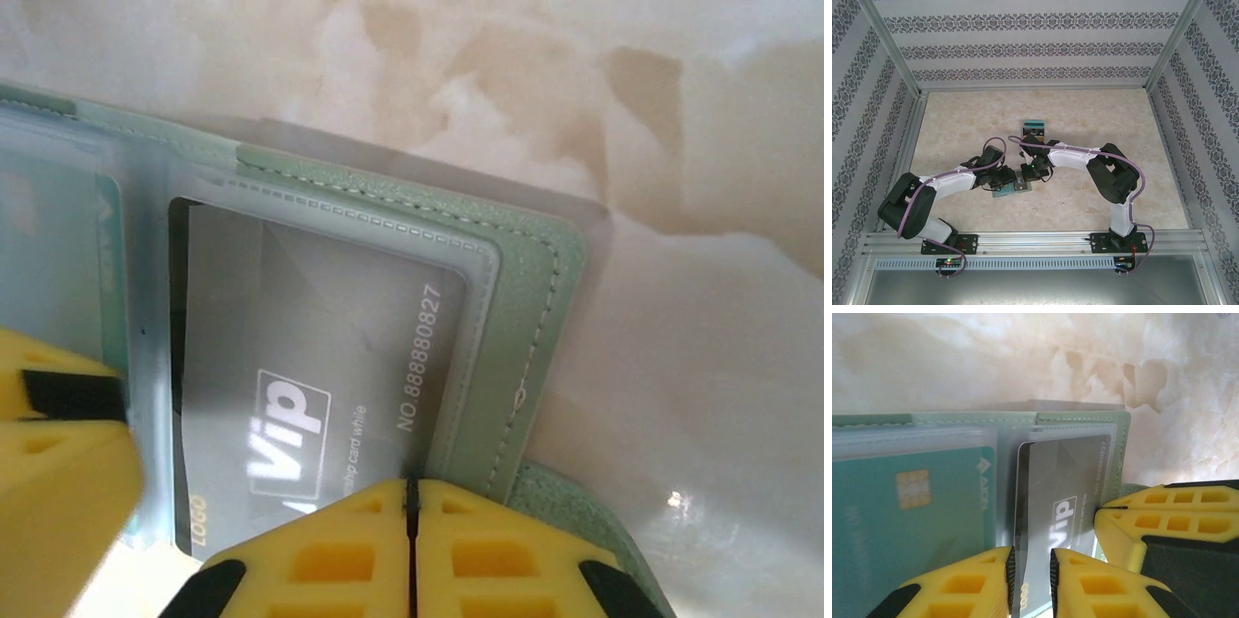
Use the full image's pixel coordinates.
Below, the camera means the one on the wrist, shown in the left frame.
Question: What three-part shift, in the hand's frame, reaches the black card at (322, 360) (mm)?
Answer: To get to the black card at (322, 360): 16 mm to the left, 26 mm up and 9 mm forward.

